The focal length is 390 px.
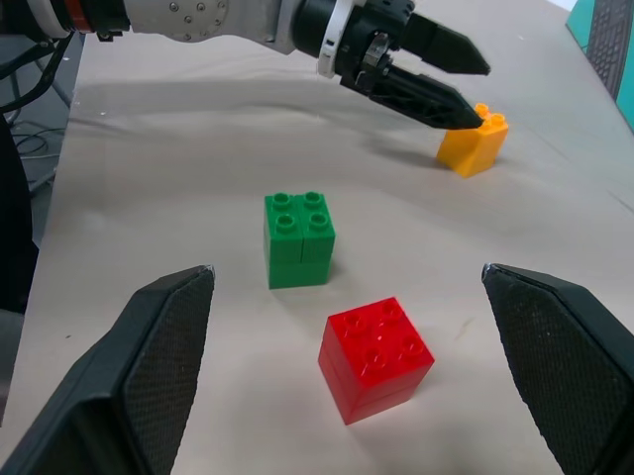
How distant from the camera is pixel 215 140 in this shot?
11.21 inches

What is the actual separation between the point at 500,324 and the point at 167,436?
0.076m

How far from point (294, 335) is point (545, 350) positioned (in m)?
0.119

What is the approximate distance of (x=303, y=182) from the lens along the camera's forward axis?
258 millimetres

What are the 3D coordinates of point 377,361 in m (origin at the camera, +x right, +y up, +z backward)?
(0.023, -0.043, -0.136)

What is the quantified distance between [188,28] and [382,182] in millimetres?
162

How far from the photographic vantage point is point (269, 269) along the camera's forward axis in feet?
0.616

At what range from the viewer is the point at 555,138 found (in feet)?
1.123

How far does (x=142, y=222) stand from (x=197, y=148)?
7.7 centimetres

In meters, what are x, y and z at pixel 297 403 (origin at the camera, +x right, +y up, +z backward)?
(-0.006, -0.067, -0.156)

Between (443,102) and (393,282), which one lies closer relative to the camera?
(393,282)

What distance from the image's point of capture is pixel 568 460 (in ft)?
0.227

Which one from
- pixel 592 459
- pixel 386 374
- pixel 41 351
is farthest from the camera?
pixel 41 351

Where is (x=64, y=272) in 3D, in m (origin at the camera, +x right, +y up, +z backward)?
(-0.123, -0.018, -0.194)

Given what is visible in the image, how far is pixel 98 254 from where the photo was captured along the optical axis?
20.3 centimetres

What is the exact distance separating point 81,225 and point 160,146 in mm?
83

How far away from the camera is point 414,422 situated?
15.5 centimetres

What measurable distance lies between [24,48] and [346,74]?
21.9 centimetres

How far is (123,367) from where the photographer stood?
2.28 inches

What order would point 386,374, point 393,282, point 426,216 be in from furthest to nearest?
point 426,216 > point 393,282 > point 386,374

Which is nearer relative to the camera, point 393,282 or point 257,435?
point 257,435

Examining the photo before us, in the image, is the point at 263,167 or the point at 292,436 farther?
the point at 263,167

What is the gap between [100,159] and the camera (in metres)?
0.260
